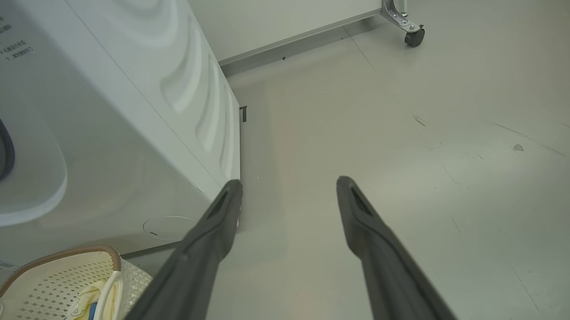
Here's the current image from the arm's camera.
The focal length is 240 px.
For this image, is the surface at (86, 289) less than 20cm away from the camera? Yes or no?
no

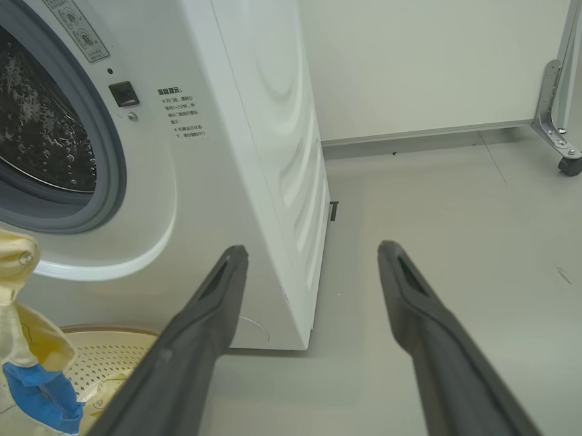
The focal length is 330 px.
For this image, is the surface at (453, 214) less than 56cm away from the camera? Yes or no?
no

